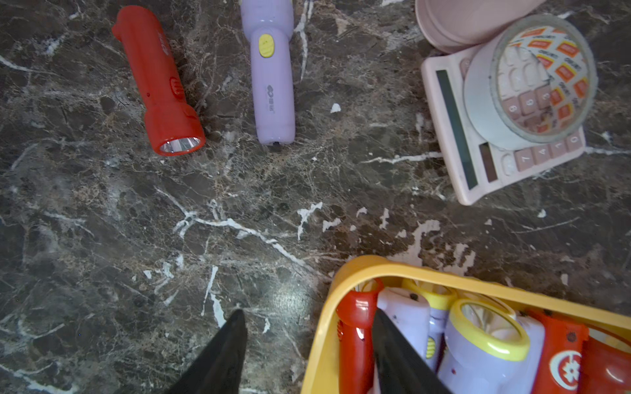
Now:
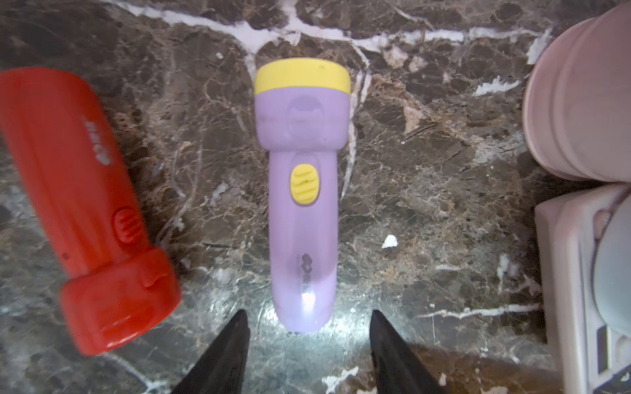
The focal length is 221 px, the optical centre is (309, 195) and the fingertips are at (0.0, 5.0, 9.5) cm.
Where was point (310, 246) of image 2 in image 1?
[272, 81]
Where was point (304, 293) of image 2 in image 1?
[271, 111]
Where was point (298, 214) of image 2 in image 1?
[264, 62]
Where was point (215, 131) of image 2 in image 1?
[223, 45]
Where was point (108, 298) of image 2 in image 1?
[169, 116]
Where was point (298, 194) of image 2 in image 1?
[262, 50]
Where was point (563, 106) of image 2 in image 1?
out of view
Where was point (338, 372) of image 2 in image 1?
[308, 206]
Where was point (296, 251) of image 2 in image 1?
[264, 84]
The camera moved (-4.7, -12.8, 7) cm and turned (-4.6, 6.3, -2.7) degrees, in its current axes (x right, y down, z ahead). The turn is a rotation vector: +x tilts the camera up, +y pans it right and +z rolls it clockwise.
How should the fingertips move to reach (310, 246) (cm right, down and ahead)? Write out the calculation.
In image 1: (272, 81)
Lens distortion: small
Without the rotation = (272, 81) rotated by (4.6, -6.3, 2.7) degrees = (250, 52)
Disparity in y = 52 - 246 = -194 px
Pixels from centre = 52 - 195 = -143 px
Depth = (focal length × move down - pixels from centre × move ahead) / disparity = (221 × (-12.8) - (-143) × 7) / (-194) = (-2828.8 - (-1001)) / (-194) = -1827.8 / (-194) = 9.4 cm
Right of the camera ≈ 0.0 cm
Down from the camera ≈ 2.0 cm
Offset = (right, down, depth) - fingertips = (0.0, 2.0, 9.4) - (0.0, 5.0, 9.5) = (0.0, -3.0, -0.1) cm
Between the fingers? no
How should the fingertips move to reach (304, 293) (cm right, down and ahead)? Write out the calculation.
In image 1: (271, 111)
Lens distortion: small
Without the rotation = (271, 111) rotated by (4.6, -6.3, 2.7) degrees = (248, 85)
Disparity in y = 85 - 293 = -208 px
Pixels from centre = 85 - 195 = -110 px
Depth = (focal length × move down - pixels from centre × move ahead) / disparity = (221 × (-12.8) - (-110) × 7) / (-208) = (-2828.8 - (-770)) / (-208) = -2058.8 / (-208) = 9.9 cm
Right of the camera ≈ -0.2 cm
Down from the camera ≈ 4.1 cm
Offset = (right, down, depth) - fingertips = (-0.2, 4.1, 9.9) - (0.0, 5.0, 9.5) = (-0.2, -0.9, 0.4) cm
Between the fingers? maybe
